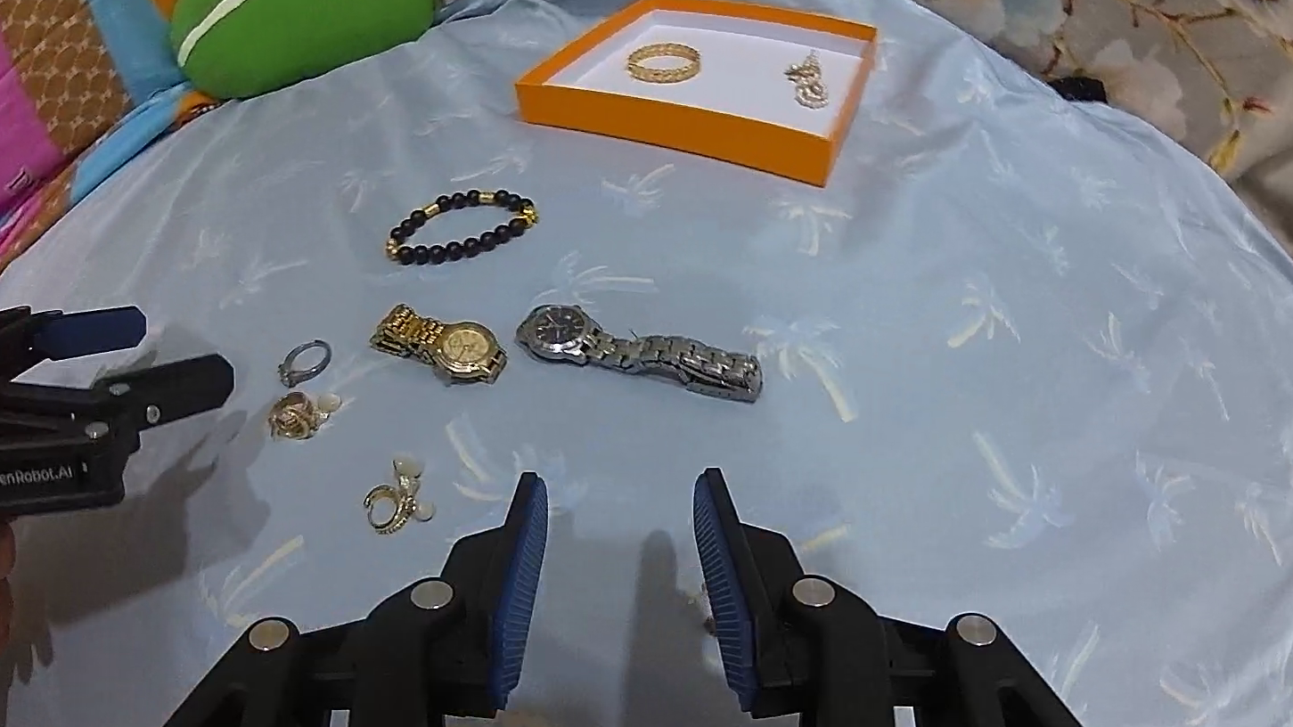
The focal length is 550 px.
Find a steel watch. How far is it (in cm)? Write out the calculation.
Position in the image: (554, 331)
Endpoints: (520, 324), (761, 376)
Apparent size = √((761 - 520)² + (376 - 324)²) = 247 px
Actual size ≈ 8.8 cm
Distance from the camera = focal length · actual size / apparent size = 550 · 8.8 / 247 = 19.6 cm
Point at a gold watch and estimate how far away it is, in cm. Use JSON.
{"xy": [461, 352], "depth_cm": 18.8}
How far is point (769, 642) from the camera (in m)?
0.070
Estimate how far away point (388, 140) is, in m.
0.339
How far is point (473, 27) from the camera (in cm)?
49.8
